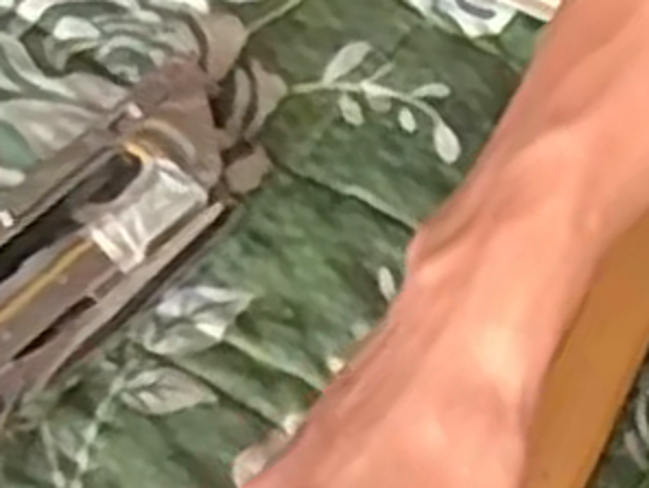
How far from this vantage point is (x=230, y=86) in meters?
0.623

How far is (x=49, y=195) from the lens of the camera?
22.92 inches

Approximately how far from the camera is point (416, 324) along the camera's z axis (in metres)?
0.416

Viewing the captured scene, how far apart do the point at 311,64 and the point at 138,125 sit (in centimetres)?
7.8

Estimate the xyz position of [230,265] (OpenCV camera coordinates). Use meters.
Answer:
(-0.035, 0.008, 0.590)

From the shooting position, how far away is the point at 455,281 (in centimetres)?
41.0

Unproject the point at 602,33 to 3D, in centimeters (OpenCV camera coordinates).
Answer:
(7.4, -5.6, 40.6)

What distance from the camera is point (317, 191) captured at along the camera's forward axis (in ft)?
1.963

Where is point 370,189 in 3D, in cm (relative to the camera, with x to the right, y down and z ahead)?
(1.8, -2.1, 60.0)

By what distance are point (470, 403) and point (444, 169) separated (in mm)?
208

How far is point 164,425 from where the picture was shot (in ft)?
1.829

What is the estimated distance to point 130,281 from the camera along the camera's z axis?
562 millimetres

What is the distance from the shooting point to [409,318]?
41.9 cm

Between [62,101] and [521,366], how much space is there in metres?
0.281

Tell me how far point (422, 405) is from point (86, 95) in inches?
10.62

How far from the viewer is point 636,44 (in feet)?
1.306
